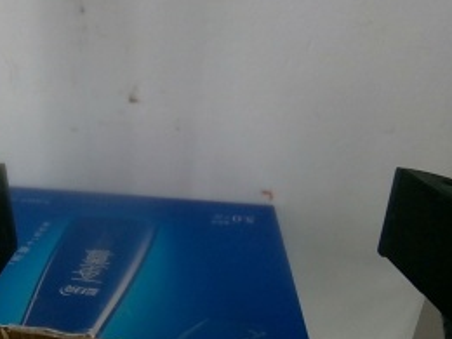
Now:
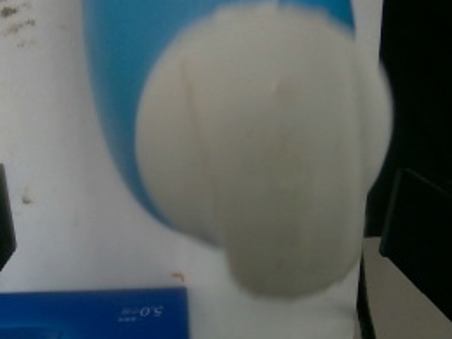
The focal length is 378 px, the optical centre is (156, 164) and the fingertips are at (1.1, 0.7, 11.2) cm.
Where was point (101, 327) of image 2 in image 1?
[195, 227]
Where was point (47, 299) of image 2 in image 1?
[139, 201]
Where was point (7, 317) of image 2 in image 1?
[103, 207]
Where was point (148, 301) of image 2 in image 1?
[239, 211]
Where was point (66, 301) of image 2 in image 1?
[158, 204]
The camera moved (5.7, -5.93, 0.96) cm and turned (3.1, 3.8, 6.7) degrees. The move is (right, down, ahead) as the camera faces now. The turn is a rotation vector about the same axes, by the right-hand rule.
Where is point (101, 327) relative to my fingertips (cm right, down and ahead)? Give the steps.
In image 1: (195, 227)
Lens distortion: small
With the camera's turn undone = (195, 227) rotated by (-3.1, -3.8, -6.7) degrees = (178, 244)
Disparity in y = 244 - 327 = -83 px
Pixels from centre = 244 - 164 = 80 px
Depth = (focal length * move down - pixels from centre * move ahead) / disparity = (378 * (-5.93) - 80 * 0.96) / (-83) = (-2241.54 - 76.8) / (-83) = -2318.34 / (-83) = 27.9 cm
Right of the camera = (x - centre x) * depth / focal length = (101 - 156) * 27.9 / 378 = -4.1 cm
Down from the camera = (y - centre y) * depth / focal length = (327 - 164) * 27.9 / 378 = 12.0 cm
Offset = (right, down, depth) - fingertips = (-4.1, 12.0, 27.9) - (1.1, 0.7, 11.2) = (-5.2, 11.3, 16.7) cm
Between the fingers? no
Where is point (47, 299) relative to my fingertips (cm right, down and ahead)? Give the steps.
In image 1: (139, 201)
Lens distortion: small
With the camera's turn undone = (139, 201) rotated by (-3.1, -3.8, -6.7) degrees = (119, 225)
Disparity in y = 225 - 299 = -74 px
Pixels from centre = 225 - 164 = 61 px
Depth = (focal length * move down - pixels from centre * move ahead) / disparity = (378 * (-5.93) - 61 * 0.96) / (-74) = (-2241.54 - 58.56) / (-74) = -2300.1 / (-74) = 31.1 cm
Right of the camera = (x - centre x) * depth / focal length = (47 - 156) * 31.1 / 378 = -9.0 cm
Down from the camera = (y - centre y) * depth / focal length = (299 - 164) * 31.1 / 378 = 11.1 cm
Offset = (right, down, depth) - fingertips = (-9.0, 11.1, 31.1) - (1.1, 0.7, 11.2) = (-10.1, 10.4, 19.9) cm
Between the fingers? no
